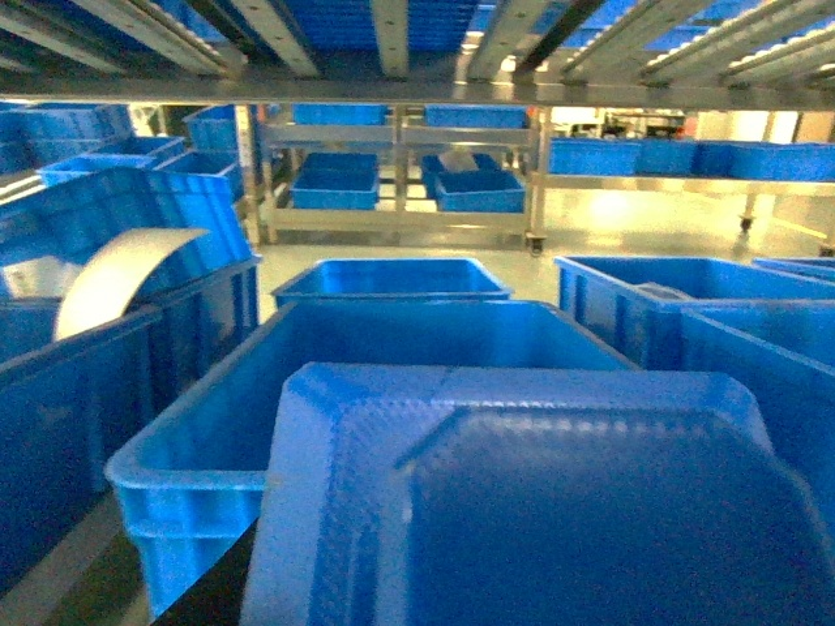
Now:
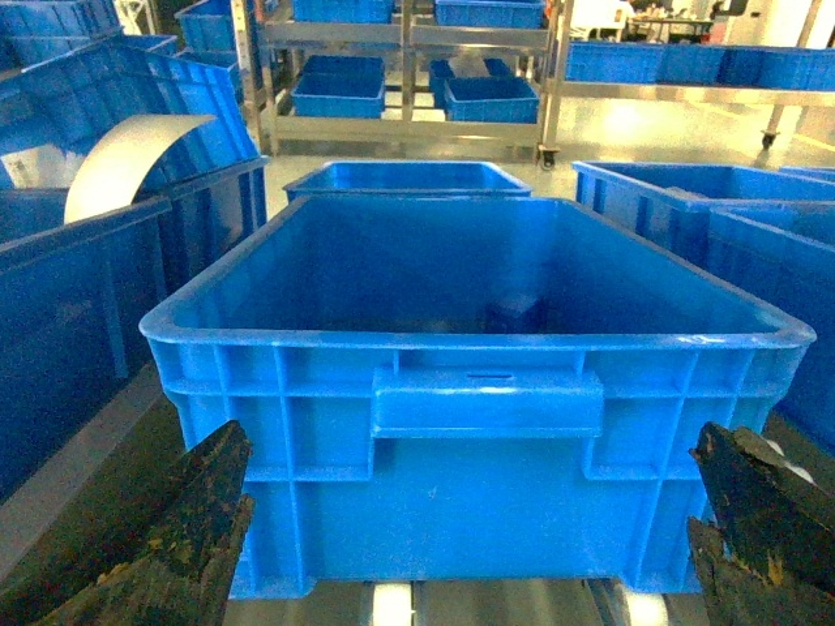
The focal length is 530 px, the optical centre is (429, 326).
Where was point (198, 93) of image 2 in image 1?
[196, 202]
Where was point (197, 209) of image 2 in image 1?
[188, 312]
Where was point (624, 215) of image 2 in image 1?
[604, 311]
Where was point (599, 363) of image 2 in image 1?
hidden
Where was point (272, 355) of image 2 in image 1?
[236, 498]
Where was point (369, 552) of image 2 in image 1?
out of view
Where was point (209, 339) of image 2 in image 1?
[175, 484]
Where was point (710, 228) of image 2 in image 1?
[683, 330]
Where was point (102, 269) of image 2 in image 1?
[87, 382]
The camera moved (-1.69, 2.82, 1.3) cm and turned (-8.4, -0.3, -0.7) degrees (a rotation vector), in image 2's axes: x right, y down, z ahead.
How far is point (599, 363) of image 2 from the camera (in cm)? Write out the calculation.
Same point in image 1: hidden, so can't triangulate
Depth by eye ≈ 23.9 cm
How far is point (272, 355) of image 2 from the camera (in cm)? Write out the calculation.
Same point in image 1: (236, 498)
Lens distortion: small
Corrected for the turn = (236, 498) rotated by (8.4, 0.3, 0.7) degrees = (244, 413)
Parallax in y = 413 - 355 = 58 px
Pixels from centre = 413 - 326 = 87 px
Depth = (focal length × move down - pixels from centre × move ahead) / parallax = (530 × 2.82 - 87 × 1.3) / 58 = (1494.6 - 113.1) / 58 = 1381.5 / 58 = 23.8 cm
